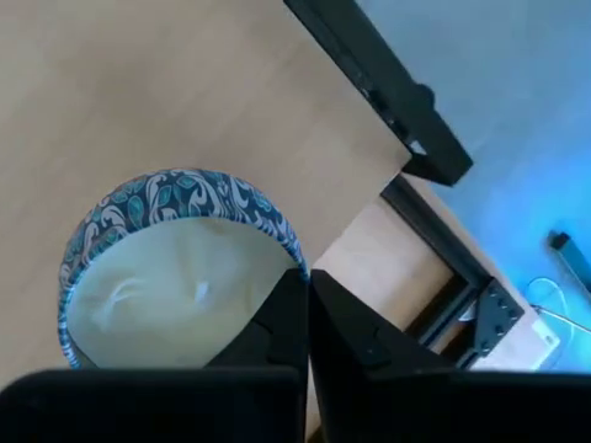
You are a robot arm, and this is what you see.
1. Give the depth of the round candle holder at (175, 283) relative to the camera. Report lengths in m. Just the number.
0.106
2. The point at (570, 348) — depth? Report lengths in m. Just the number.
1.788
3. the depth at the point at (382, 320)? Report lengths in m. Just the number.
0.077
4. How far into the scene is the point at (415, 320), counting from the camera? Report lengths in m. Just the number.
0.394
5. distance from the round candle holder at (175, 283) to the point at (570, 348)? Report lengths in m. Just the number.
2.143
6. depth of the point at (123, 233)
Report lengths in m. Just the number.
0.092
7. Depth to the point at (253, 143), please. Report lengths in m. Just the number.
0.150
8. How far away from the viewer does the point at (264, 131) sit? Report lengths in m. Just the number.
0.150
